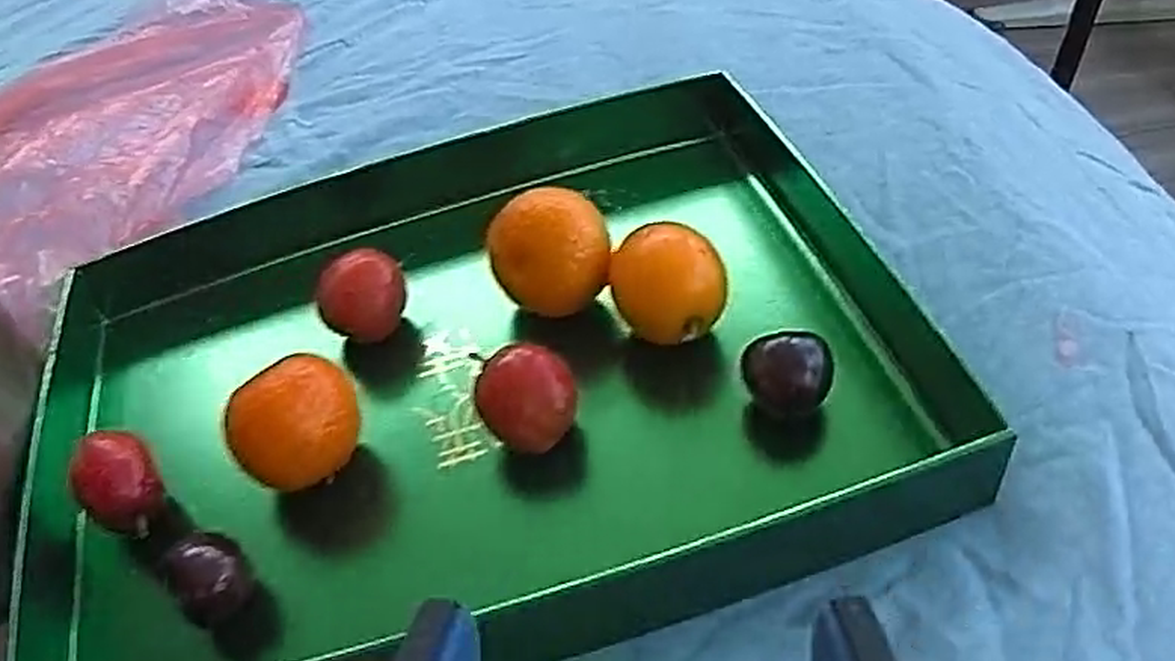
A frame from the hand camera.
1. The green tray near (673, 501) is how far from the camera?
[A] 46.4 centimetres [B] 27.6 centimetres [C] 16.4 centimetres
[B]
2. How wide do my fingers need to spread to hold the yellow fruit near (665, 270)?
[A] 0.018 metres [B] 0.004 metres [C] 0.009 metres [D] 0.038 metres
[D]
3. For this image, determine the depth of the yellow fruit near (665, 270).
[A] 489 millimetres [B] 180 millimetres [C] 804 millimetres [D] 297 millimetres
[D]
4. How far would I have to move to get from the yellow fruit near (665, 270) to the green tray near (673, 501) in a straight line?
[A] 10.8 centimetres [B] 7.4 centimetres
[B]
